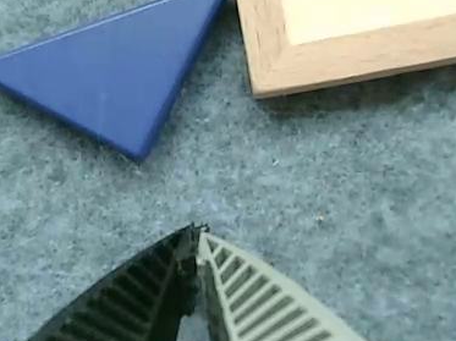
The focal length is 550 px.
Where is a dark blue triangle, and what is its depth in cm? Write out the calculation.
Location: (109, 76)
Edge pixels: (99, 21), (146, 155)
Apparent span = sqrt((146 - 99)^2 + (155 - 21)^2) = 142 px
Real span ≈ 3.3 cm
Distance = focal length * real span / apparent span = 550 * 3.3 / 142 = 12.8 cm
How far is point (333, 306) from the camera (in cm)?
13.1
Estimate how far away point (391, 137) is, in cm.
13.1
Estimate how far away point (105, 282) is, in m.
0.11
